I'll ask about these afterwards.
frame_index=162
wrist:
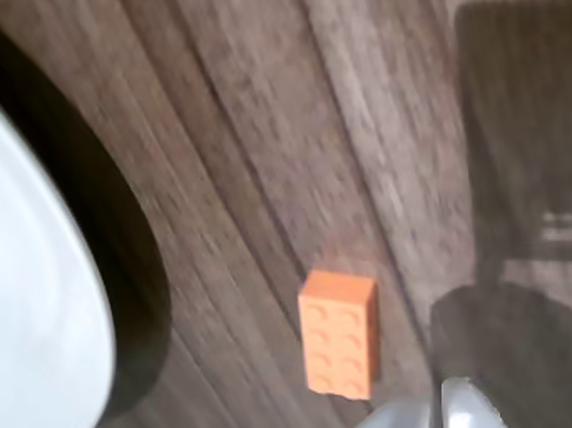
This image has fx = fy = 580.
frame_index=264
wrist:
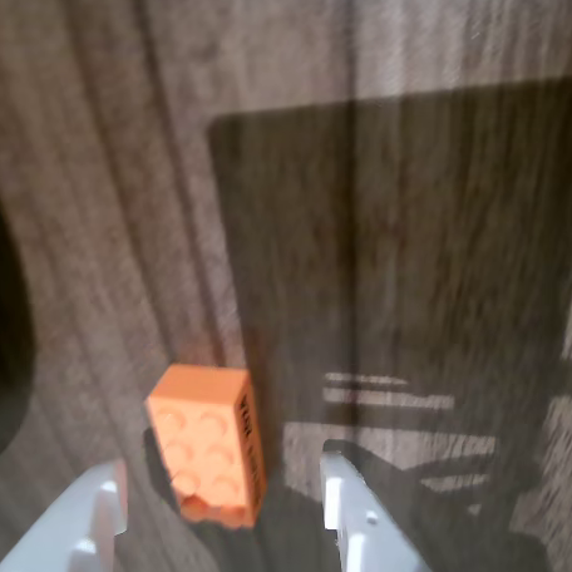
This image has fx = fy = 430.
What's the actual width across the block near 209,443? 2.1cm
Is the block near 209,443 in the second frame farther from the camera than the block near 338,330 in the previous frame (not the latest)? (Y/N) N
